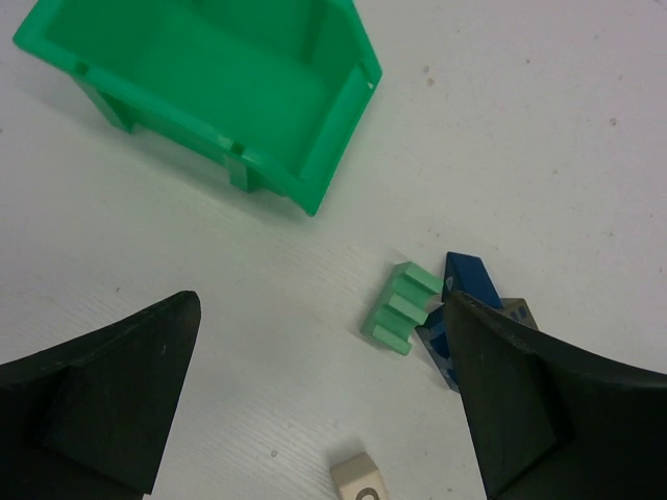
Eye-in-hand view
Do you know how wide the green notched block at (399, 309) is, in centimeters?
~3.6 centimeters
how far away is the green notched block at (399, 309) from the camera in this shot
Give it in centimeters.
~28.0 centimeters
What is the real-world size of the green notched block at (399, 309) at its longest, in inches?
~2.3 inches
